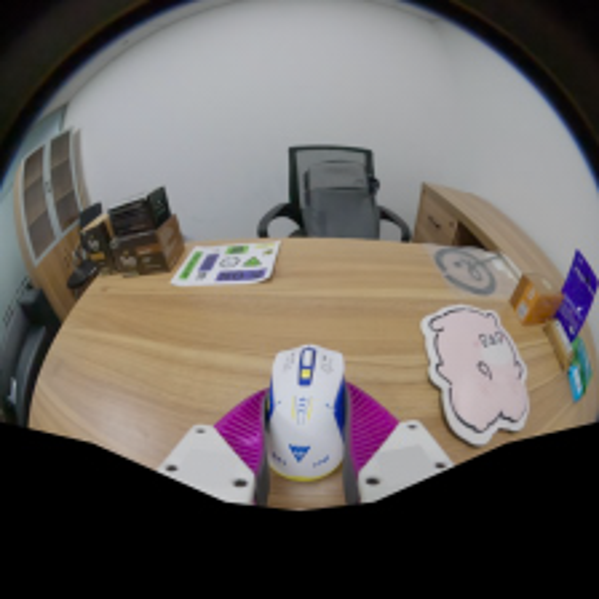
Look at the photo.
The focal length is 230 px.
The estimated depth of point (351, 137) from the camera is 1153 mm.
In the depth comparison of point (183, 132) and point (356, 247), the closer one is point (356, 247).
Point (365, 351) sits 277 mm from the camera.
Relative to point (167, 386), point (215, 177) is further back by 1157 mm.
